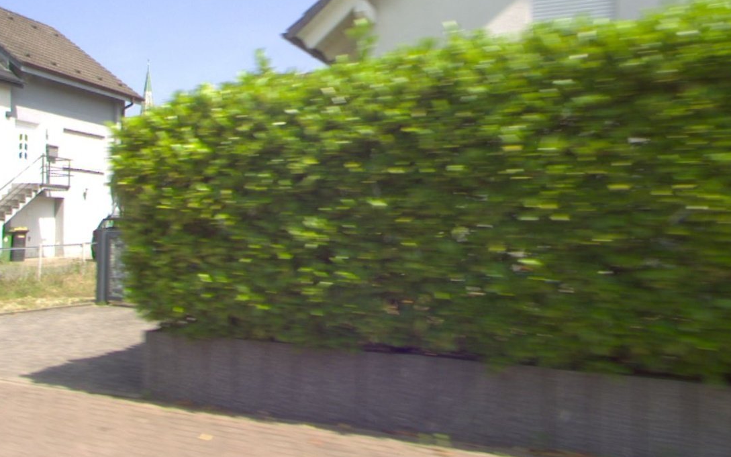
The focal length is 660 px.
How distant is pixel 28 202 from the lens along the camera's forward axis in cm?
2222

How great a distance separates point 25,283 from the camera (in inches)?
529

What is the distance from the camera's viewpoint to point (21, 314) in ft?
32.6

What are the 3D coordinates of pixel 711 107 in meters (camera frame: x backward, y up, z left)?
(-3.62, 0.62, -1.83)

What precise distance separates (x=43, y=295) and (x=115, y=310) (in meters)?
2.61

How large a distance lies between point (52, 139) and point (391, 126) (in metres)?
21.7

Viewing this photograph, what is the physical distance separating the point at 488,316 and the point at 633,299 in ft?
4.05

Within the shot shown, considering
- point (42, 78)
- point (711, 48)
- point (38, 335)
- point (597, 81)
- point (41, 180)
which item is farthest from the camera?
point (42, 78)

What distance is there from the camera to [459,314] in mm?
4269

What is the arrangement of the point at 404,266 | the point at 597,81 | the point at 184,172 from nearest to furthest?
the point at 597,81
the point at 404,266
the point at 184,172

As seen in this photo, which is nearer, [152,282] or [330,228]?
[330,228]

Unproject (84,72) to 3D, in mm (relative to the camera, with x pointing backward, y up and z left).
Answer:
(-23896, 5620, 10539)

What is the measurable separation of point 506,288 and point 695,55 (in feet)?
5.23

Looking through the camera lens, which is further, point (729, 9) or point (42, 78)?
point (42, 78)

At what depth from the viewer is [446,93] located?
439 cm

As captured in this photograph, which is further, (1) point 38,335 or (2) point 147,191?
(1) point 38,335

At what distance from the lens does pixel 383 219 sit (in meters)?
4.37

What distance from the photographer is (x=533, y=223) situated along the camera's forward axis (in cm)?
405

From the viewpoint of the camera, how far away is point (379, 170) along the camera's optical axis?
4.36 meters

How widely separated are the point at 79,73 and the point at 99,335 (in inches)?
699

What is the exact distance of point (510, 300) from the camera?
13.7 ft

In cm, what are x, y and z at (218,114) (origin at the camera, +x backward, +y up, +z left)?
(-487, 83, 111)

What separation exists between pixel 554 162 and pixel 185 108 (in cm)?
275
